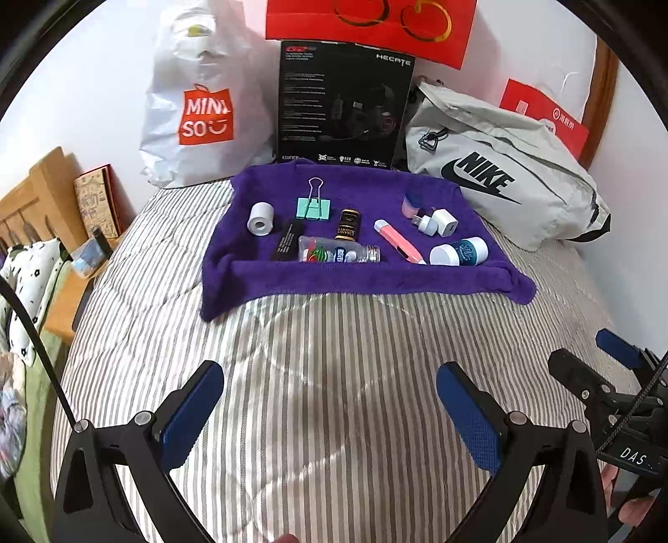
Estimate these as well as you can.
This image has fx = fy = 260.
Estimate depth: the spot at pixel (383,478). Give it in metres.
~0.153 metres.
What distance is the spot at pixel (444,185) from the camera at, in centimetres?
~36.6 centimetres.
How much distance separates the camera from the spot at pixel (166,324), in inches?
~8.5 inches.
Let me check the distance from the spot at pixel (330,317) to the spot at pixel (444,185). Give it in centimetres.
~29.9 centimetres.
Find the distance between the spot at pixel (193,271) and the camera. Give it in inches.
~10.3 inches.
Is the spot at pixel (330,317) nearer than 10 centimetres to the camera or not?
No.
